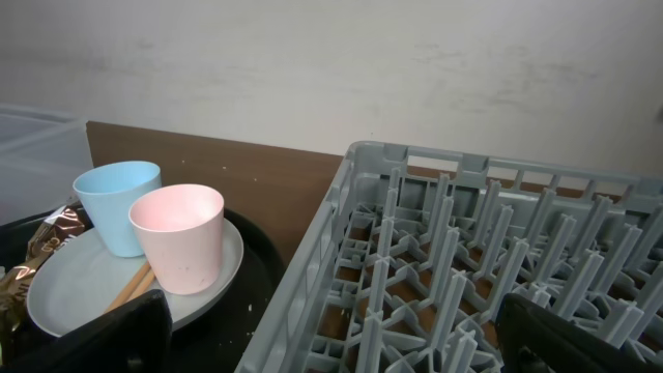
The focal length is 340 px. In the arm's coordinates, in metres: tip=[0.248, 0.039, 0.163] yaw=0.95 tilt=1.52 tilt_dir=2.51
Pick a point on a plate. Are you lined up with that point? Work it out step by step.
Plate: at (81, 279)
Spot straight below the gripper: below the picture
Offset right in the picture ≈ -0.238 m
Offset up in the picture ≈ 0.180 m
Picture right, in the arm's axes = (cos(yaw), sin(yaw)) = (cos(0.95), sin(0.95)) = (0.582, 0.813)
Picture up, in the arm's axes = (-sin(yaw), cos(yaw)) = (-0.813, 0.582)
Move = offset right · picture right + offset up · picture up = -0.238 · (0.582, 0.813) + 0.180 · (-0.813, 0.582) = (-0.285, -0.089) m
Goal = tip + move = (0.248, 0.039) + (-0.285, -0.089) = (-0.037, -0.050) m
Distance to move = √((-0.285)² + (-0.089)²) = 0.299 m
Lined up (within 0.02 m)? 0.299 ≥ 0.02, so no
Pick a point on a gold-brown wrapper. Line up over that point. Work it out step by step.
Gold-brown wrapper: at (63, 226)
Spot straight below the gripper: below the picture
Offset right in the picture ≈ -0.279 m
Offset up in the picture ≈ 0.227 m
Picture right, in the arm's axes = (cos(yaw), sin(yaw)) = (cos(0.95), sin(0.95)) = (0.582, 0.813)
Picture up, in the arm's axes = (-sin(yaw), cos(yaw)) = (-0.813, 0.582)
Move = offset right · picture right + offset up · picture up = -0.279 · (0.582, 0.813) + 0.227 · (-0.813, 0.582) = (-0.347, -0.095) m
Goal = tip + move = (0.248, 0.039) + (-0.347, -0.095) = (-0.099, -0.056) m
Distance to move = √((-0.347)² + (-0.095)²) = 0.360 m
Lined up to begin with (within 0.02 m)? 0.360 ≥ 0.02, so no
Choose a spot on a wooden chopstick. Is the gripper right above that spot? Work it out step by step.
Wooden chopstick: at (135, 281)
Spot straight below the gripper: below the picture
Offset right in the picture ≈ -0.171 m
Offset up in the picture ≈ 0.162 m
Picture right, in the arm's axes = (cos(yaw), sin(yaw)) = (cos(0.95), sin(0.95)) = (0.582, 0.813)
Picture up, in the arm's axes = (-sin(yaw), cos(yaw)) = (-0.813, 0.582)
Move = offset right · picture right + offset up · picture up = -0.171 · (0.582, 0.813) + 0.162 · (-0.813, 0.582) = (-0.231, -0.045) m
Goal = tip + move = (0.248, 0.039) + (-0.231, -0.045) = (0.017, -0.006) m
Distance to move = √((-0.231)² + (-0.045)²) = 0.235 m
Lined up (within 0.02 m)? 0.235 ≥ 0.02, so no
